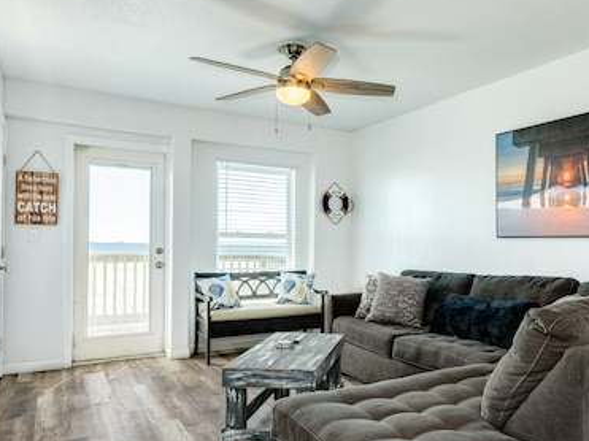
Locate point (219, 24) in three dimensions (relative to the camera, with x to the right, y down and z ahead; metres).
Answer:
(-0.42, -1.16, 3.18)

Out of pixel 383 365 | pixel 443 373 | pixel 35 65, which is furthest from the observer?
pixel 35 65

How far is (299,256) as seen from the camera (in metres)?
5.66

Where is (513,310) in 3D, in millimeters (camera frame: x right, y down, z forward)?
(1415, 576, 2986)

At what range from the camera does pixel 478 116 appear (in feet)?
13.2

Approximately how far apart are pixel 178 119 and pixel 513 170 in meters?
3.16

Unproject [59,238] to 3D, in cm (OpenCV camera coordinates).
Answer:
(-199, 18, 461)

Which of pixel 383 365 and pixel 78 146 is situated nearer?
pixel 383 365

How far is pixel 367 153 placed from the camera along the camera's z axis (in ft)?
18.2

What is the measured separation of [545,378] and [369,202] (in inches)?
162

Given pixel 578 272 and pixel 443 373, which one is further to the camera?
pixel 578 272

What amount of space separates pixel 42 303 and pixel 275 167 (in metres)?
2.56

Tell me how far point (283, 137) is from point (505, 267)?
9.27 feet

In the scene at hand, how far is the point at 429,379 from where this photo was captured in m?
2.11

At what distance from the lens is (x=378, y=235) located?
5283mm

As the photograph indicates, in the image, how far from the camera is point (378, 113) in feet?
16.4

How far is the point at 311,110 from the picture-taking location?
3.51 metres

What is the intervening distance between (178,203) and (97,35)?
5.93 ft

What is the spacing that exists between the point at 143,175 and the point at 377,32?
2.83 m

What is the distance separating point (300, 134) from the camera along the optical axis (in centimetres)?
560

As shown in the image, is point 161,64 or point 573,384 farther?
point 161,64

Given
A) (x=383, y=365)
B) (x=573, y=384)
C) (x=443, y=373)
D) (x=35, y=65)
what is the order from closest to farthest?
(x=573, y=384), (x=443, y=373), (x=383, y=365), (x=35, y=65)

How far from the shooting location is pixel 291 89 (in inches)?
122
